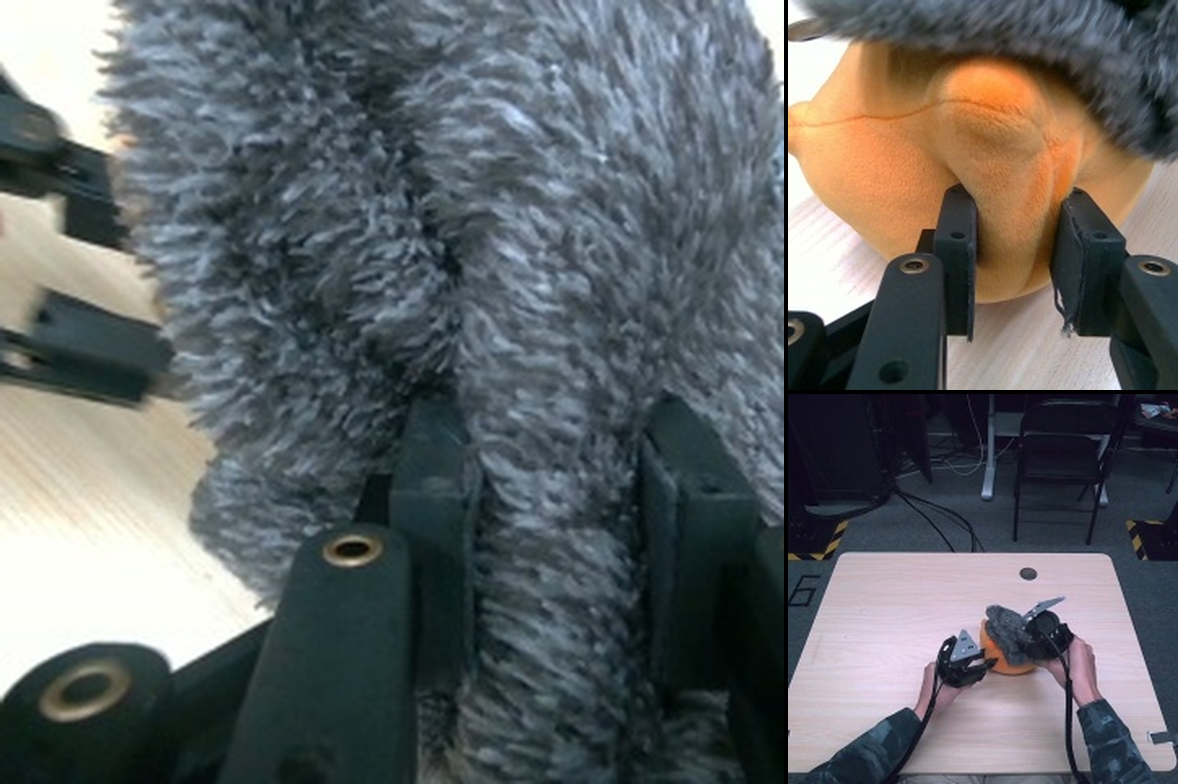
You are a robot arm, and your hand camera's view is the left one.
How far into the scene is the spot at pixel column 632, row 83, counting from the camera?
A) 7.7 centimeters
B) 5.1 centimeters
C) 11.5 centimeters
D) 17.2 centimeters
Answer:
A
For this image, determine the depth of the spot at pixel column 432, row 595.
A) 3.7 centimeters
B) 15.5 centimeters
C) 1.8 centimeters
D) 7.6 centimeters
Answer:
D
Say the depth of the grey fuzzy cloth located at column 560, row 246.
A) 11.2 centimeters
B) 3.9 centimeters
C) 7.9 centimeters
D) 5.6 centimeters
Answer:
C
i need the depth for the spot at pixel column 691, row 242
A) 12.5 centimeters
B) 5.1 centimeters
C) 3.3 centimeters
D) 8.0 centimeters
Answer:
D
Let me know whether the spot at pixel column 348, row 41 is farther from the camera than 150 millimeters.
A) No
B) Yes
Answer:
A
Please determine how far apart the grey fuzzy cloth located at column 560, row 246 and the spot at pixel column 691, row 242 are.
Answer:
1.6 centimeters.
